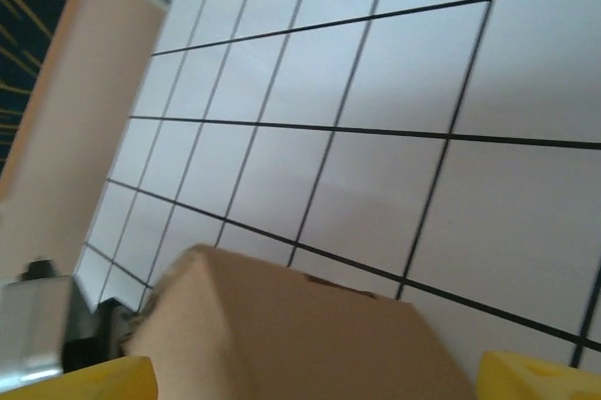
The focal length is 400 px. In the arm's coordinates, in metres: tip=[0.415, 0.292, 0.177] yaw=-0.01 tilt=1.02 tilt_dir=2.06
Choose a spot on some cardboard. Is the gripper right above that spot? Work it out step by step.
Cardboard: at (282, 367)
Going straight down, the gripper lands at: (500, 379)
Gap right in the image ~ -0.019 m
Gap up in the image ~ 0.003 m
Image right, in the arm's axes = (cos(yaw), sin(yaw)) = (cos(-0.01), sin(-0.01)) = (1.000, -0.010)
Image up, in the arm's axes = (-sin(yaw), cos(yaw)) = (0.010, 1.000)
Move = gap right * image right + gap up * image up = -0.019 * (1.000, -0.010) + 0.003 * (0.010, 1.000) = (-0.019, 0.003) m
New position = tip + move = (0.415, 0.292) + (-0.019, 0.003) = (0.396, 0.295) m
Distance to move = sqrt((-0.019)**2 + 0.003**2) = 0.019 m
Lined up (within 0.02 m)? 0.019 < 0.02, so yes
